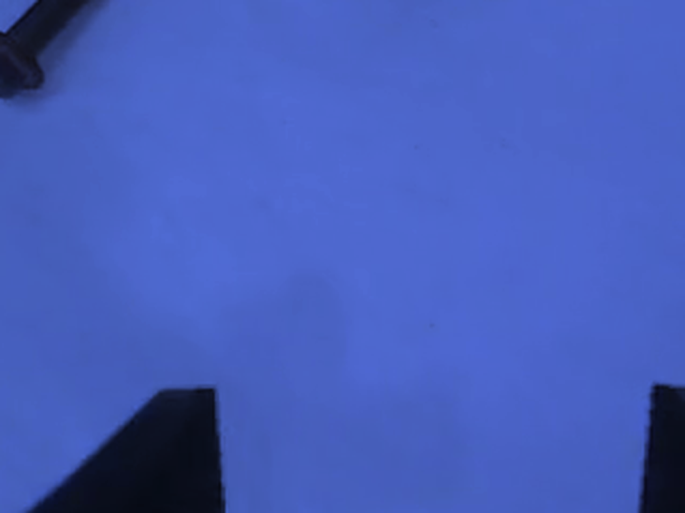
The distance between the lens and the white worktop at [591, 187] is 28.8 cm.
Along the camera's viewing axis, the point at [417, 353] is 26.7 cm out.
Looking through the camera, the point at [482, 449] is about 26.1 cm away.
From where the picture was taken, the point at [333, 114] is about 28.6 cm away.
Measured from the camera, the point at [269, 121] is 28.3 cm away.
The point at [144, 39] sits 28.7 cm from the camera.
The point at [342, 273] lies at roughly 27.1 cm from the camera.
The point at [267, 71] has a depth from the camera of 28.8 cm.
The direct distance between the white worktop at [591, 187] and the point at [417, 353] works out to 6.9 cm.
